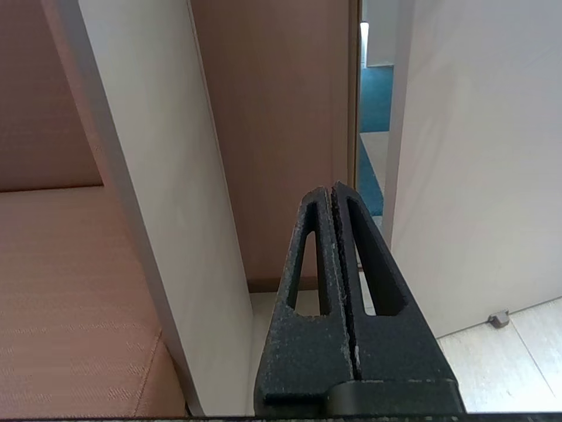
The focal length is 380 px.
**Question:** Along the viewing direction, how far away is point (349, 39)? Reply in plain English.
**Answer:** In camera coordinates, point (349, 39) has a depth of 722 mm.

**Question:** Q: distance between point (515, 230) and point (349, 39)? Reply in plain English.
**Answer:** The real-world distance between point (515, 230) and point (349, 39) is approximately 513 mm.

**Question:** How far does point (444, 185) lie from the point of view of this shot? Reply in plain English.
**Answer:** From where the picture was taken, point (444, 185) is about 663 mm away.

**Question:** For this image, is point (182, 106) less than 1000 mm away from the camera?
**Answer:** yes

